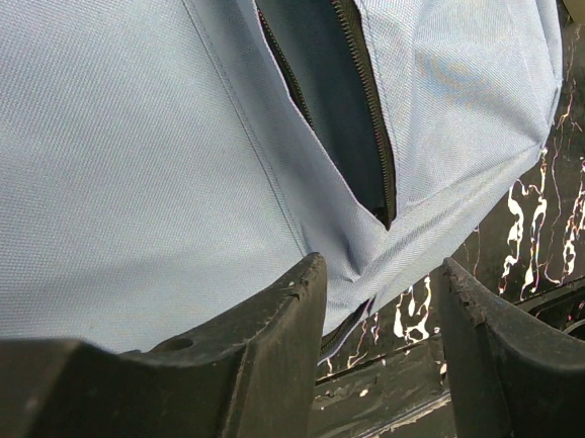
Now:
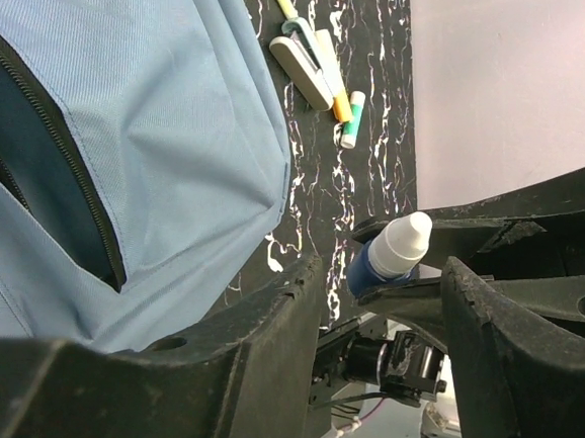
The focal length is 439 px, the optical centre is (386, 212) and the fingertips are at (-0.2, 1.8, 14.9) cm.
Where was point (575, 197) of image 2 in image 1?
out of view
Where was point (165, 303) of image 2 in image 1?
[422, 243]
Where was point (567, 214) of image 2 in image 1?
out of view
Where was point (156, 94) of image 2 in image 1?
out of view
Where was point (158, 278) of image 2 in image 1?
[418, 216]
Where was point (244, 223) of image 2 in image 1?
[507, 158]
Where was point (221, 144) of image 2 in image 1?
[497, 62]
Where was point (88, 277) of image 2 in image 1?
[361, 211]
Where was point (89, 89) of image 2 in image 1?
out of view
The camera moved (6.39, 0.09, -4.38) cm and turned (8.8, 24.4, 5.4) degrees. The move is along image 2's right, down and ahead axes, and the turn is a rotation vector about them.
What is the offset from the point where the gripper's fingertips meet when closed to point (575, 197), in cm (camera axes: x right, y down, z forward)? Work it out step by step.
Same point in image 1: out of view, so can't triangulate
Depth: about 17.3 cm
Right of the camera = (x - centre x) * depth / focal length = (575 - 386) * 17.3 / 439 = 7.4 cm
Down from the camera = (y - centre y) * depth / focal length = (197 - 212) * 17.3 / 439 = -0.6 cm
From the fingertips = (right, down, depth) - fingertips = (7.4, -0.6, 17.3) - (-0.2, 1.8, 14.9) = (7.6, -2.4, 2.4) cm
Would closing now pinch that exact spot? no
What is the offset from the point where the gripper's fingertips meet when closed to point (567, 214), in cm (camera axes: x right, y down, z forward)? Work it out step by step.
Same point in image 1: out of view, so can't triangulate
Depth: about 17.2 cm
Right of the camera = (x - centre x) * depth / focal length = (567 - 386) * 17.2 / 439 = 7.1 cm
Down from the camera = (y - centre y) * depth / focal length = (214 - 212) * 17.2 / 439 = 0.1 cm
From the fingertips = (right, down, depth) - fingertips = (7.1, 0.1, 17.2) - (-0.2, 1.8, 14.9) = (7.3, -1.7, 2.3) cm
Would closing now pinch that exact spot? no
